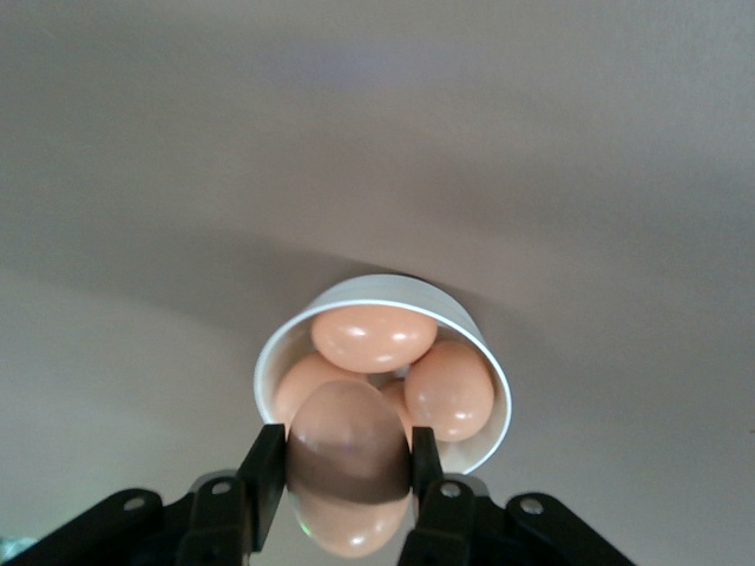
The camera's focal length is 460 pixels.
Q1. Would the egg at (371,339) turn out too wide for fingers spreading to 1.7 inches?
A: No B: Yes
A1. A

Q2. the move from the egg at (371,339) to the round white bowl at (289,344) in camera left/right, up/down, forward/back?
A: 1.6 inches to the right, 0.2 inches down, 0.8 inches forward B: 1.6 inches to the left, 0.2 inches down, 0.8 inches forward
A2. B

